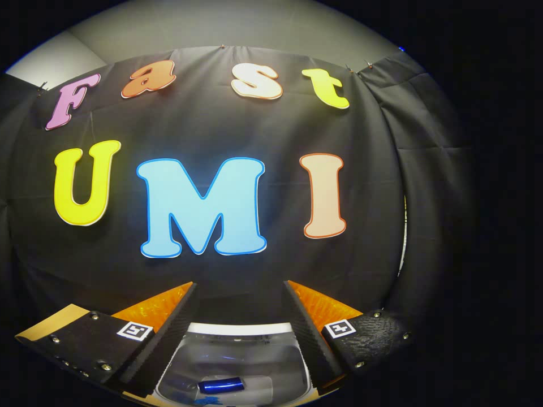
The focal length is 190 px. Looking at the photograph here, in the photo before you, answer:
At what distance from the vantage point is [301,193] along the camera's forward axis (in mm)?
516

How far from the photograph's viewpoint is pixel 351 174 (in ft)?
1.888

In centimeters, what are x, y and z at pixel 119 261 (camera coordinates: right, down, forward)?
(-42.4, 19.0, 34.9)

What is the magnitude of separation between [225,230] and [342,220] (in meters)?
0.373

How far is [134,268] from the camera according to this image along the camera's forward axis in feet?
1.197

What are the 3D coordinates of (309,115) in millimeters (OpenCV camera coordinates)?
(142, -338, 535)

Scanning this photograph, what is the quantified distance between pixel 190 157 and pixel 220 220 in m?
0.205

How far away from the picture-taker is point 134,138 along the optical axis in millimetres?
365

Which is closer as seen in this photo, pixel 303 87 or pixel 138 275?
pixel 138 275

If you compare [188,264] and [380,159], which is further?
[380,159]

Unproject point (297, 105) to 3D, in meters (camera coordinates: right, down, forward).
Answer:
(0.102, -0.375, 0.524)

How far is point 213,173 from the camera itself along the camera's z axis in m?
0.440

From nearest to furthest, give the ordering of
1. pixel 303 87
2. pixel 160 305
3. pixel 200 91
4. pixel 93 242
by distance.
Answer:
1. pixel 160 305
2. pixel 93 242
3. pixel 200 91
4. pixel 303 87

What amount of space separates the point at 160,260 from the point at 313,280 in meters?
0.476

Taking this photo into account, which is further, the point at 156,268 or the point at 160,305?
the point at 156,268

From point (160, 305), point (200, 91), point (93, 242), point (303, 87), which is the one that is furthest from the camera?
point (303, 87)

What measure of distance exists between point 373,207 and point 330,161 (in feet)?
0.848

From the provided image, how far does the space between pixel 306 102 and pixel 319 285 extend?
71.7 centimetres

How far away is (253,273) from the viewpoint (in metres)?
0.470

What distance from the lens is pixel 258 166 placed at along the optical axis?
476 mm

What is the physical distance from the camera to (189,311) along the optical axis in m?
0.104

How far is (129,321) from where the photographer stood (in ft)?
0.176

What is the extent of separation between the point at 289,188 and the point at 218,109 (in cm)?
33.8
